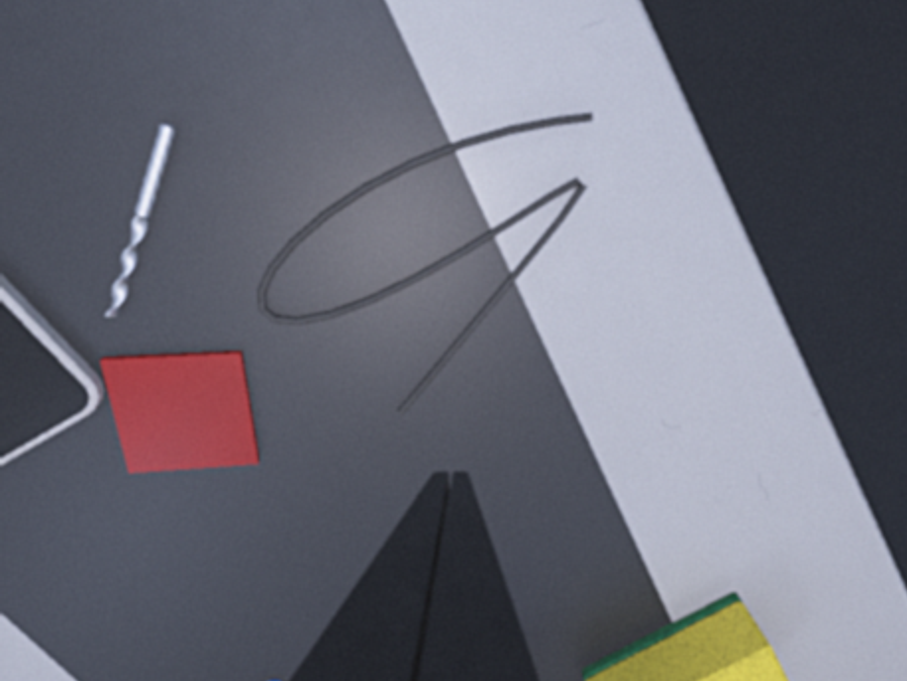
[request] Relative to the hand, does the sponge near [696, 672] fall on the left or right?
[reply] Right!
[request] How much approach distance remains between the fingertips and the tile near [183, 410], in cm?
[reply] Approx. 10.6 cm.
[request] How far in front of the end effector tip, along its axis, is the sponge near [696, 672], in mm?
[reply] About 127 mm.
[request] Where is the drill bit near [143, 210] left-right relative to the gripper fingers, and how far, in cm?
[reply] About 10.8 cm left, I think.
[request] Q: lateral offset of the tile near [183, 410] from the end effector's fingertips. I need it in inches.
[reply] My estimate is 4.3 in left.
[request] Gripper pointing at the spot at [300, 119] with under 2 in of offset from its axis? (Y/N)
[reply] N
